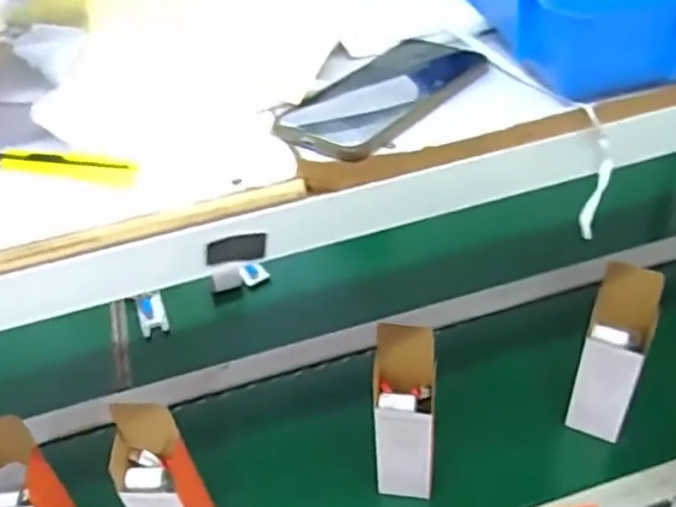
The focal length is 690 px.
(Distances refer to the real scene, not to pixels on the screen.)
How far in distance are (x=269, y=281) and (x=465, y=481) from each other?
0.44 m

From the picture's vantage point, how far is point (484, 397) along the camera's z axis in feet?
3.19

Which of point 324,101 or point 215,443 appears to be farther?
point 215,443

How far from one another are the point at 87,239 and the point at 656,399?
986 mm

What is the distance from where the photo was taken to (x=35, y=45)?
486mm

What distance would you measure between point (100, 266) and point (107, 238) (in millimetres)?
19

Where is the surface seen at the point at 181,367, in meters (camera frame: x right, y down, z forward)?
(-0.251, 0.182, 1.108)

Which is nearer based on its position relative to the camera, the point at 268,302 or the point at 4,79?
the point at 4,79

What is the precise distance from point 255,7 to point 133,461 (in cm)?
48.1

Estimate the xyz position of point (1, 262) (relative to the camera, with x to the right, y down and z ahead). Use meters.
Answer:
(-0.195, 0.005, 0.399)

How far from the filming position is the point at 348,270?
1170 mm

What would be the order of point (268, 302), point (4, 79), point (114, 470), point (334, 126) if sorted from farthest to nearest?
point (268, 302), point (114, 470), point (4, 79), point (334, 126)

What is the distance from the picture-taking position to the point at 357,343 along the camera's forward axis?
1.00 metres

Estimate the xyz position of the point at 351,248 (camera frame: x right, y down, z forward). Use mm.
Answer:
(22, -9, 1165)

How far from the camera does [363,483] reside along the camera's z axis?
0.88m

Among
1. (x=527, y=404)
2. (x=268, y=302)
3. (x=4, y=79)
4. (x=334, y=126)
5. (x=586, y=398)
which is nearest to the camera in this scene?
(x=334, y=126)

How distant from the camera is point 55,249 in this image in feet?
1.32

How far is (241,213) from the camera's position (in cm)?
42.7

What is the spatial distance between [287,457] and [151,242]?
554 millimetres

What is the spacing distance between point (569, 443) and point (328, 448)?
0.35 m

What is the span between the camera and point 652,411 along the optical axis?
109.9 centimetres

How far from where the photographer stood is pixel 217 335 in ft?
3.72

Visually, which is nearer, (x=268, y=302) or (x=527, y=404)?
(x=527, y=404)
